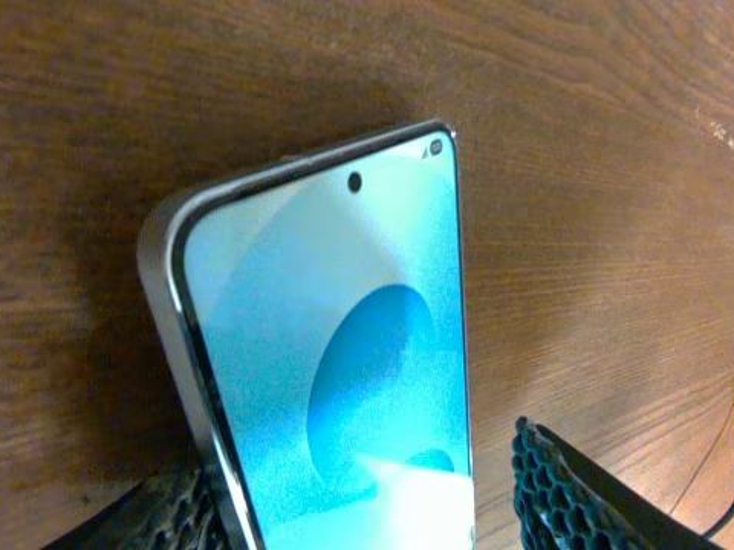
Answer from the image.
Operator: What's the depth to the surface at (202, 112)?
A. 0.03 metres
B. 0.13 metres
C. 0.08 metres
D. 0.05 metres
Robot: C. 0.08 metres
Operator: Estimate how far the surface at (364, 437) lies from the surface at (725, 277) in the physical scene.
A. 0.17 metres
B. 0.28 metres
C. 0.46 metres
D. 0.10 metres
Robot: B. 0.28 metres
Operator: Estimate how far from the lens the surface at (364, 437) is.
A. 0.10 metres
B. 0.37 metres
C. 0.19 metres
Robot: A. 0.10 metres
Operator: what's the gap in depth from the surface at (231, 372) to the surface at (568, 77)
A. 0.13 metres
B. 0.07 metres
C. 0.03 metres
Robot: B. 0.07 metres
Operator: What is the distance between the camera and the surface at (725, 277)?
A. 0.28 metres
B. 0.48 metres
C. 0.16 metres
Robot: A. 0.28 metres
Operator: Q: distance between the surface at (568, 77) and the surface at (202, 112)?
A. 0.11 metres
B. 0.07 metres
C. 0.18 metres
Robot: A. 0.11 metres
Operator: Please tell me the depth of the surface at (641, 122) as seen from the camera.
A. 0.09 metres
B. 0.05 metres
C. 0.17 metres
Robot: C. 0.17 metres
